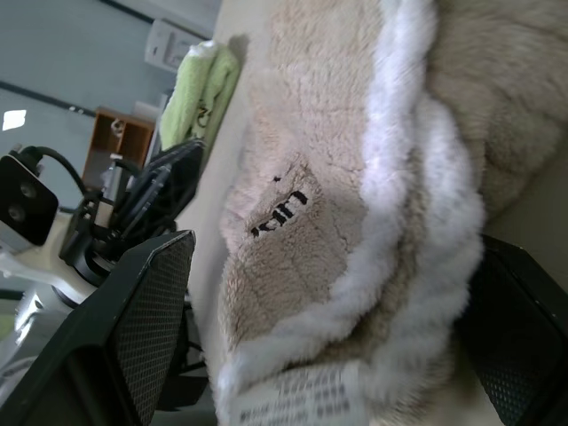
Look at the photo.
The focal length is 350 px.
Query: Where in the image do you see the small white printed tag, and how far from the camera (in cm)?
Result: (296,395), 7 cm
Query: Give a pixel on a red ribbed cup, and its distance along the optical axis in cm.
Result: I can't tell, because I don't see any red ribbed cup.
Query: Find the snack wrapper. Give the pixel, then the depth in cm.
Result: I can't spot any snack wrapper.
Query: Distance of the point at (126,372) from the lens? No need to be exact. Tell me briefly.
Result: Looks like 6 cm.
